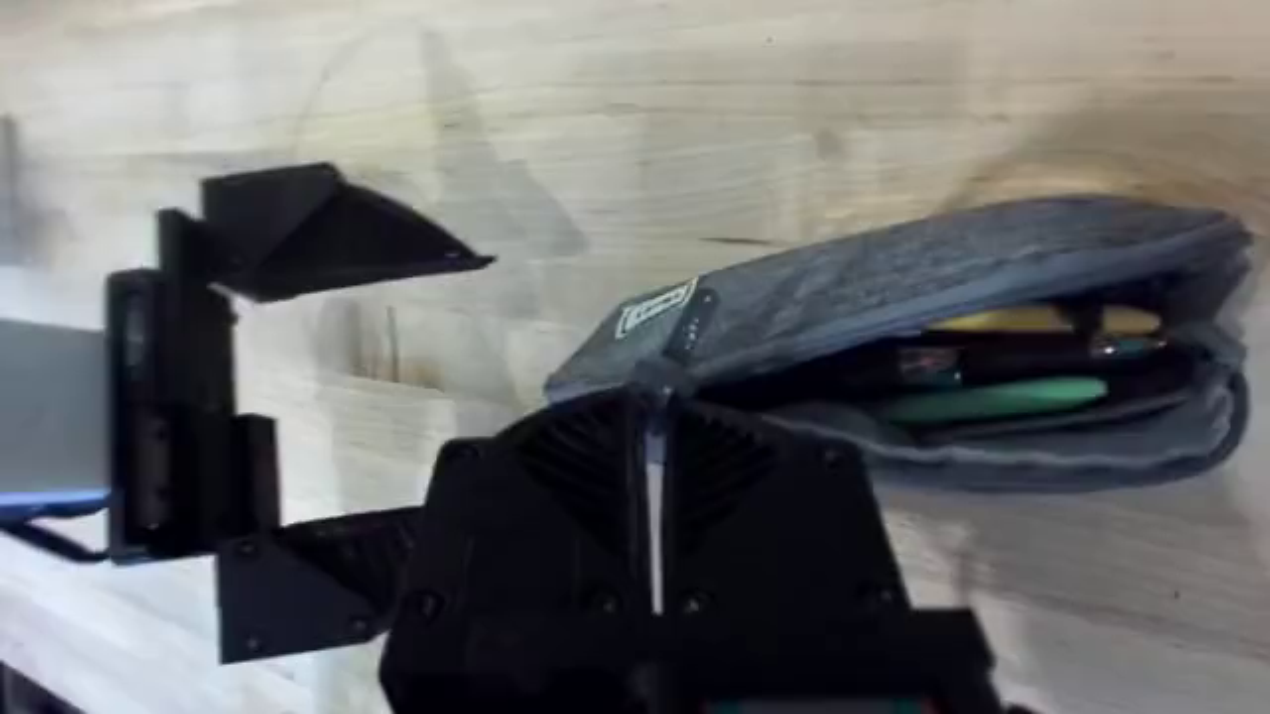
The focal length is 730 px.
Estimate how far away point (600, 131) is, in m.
0.35
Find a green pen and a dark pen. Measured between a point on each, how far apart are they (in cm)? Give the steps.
Green pen: pixel (993, 399), depth ≈ 23.4 cm
Dark pen: pixel (953, 365), depth ≈ 23.6 cm
Gap across the image ≈ 1.6 cm
Depth gap = 23.6 − 23.4 = 0.2 cm
Distance = √(gap across the image² + depth gap²) = √(1.6² + 0.2²) = 1.6 cm
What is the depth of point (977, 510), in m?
0.29
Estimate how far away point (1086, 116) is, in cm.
25.5
